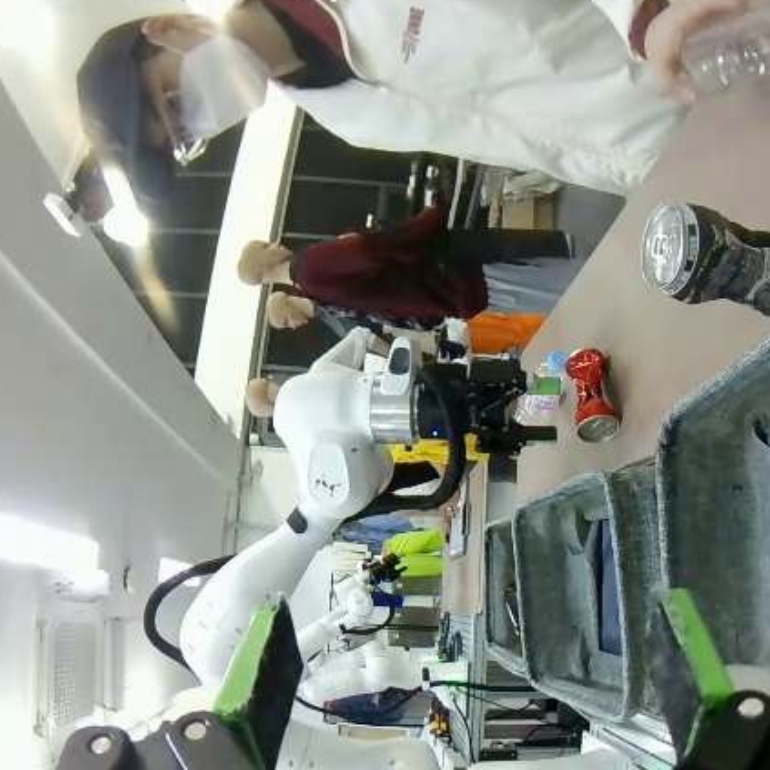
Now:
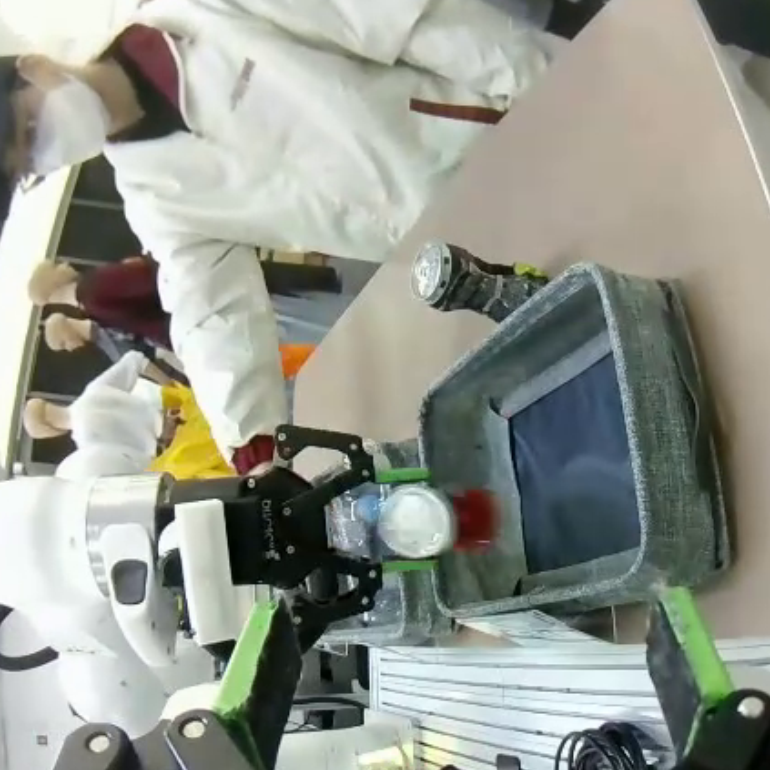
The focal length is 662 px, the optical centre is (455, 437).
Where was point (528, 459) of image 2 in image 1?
out of view
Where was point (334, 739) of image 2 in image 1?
out of view
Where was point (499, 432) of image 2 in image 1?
[767, 469]
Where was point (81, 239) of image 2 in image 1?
[305, 215]
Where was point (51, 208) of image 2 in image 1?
[273, 185]
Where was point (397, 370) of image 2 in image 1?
[634, 362]
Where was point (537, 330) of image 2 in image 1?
out of view
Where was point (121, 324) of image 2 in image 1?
[340, 302]
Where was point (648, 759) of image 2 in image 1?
out of view
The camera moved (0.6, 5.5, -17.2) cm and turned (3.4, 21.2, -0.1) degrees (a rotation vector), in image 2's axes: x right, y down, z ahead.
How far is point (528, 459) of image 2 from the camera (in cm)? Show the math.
In image 1: out of view, so can't triangulate
Depth by eye ≈ 62.2 cm
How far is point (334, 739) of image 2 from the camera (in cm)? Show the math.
In image 1: out of view, so can't triangulate
Depth by eye ≈ 109.0 cm
